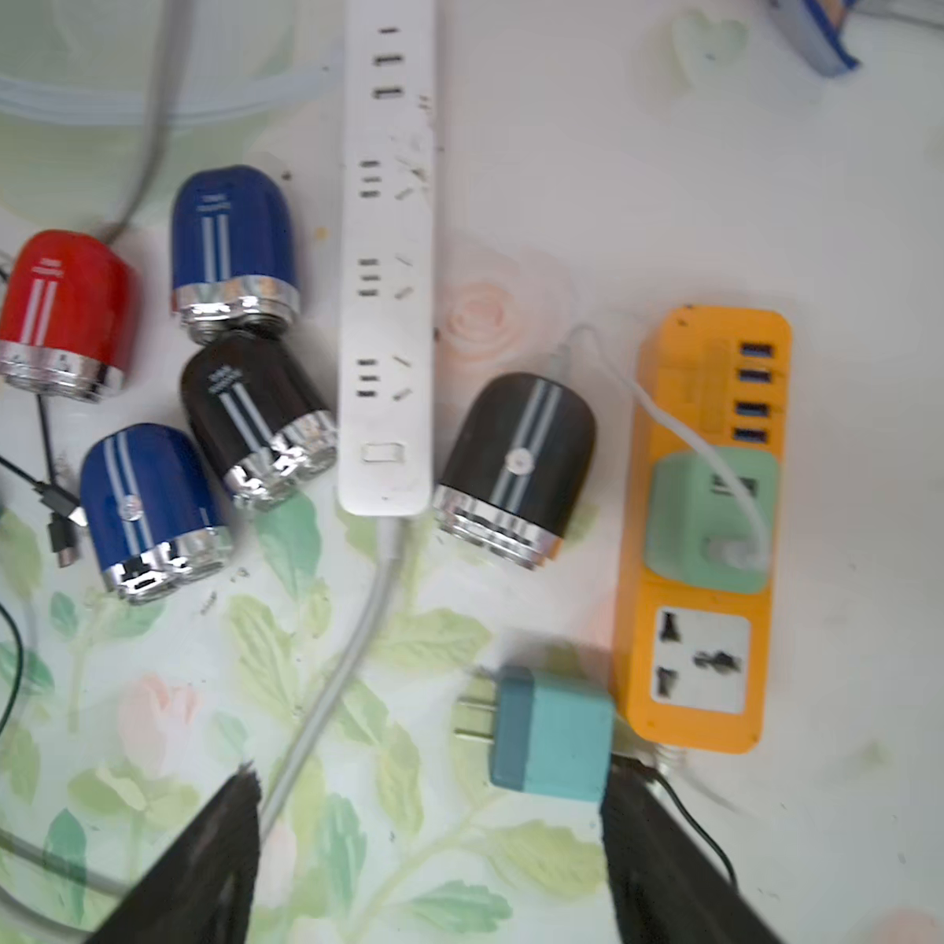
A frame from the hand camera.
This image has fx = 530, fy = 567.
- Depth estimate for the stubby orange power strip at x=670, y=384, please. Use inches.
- 8.2 inches.
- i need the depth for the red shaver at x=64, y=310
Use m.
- 0.235 metres.
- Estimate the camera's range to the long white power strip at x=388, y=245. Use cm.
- 22.7 centimetres.
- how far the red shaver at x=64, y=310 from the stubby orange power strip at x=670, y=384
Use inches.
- 10.3 inches.
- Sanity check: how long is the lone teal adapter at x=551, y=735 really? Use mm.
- 68 millimetres.
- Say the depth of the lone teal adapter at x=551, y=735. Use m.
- 0.207 metres.
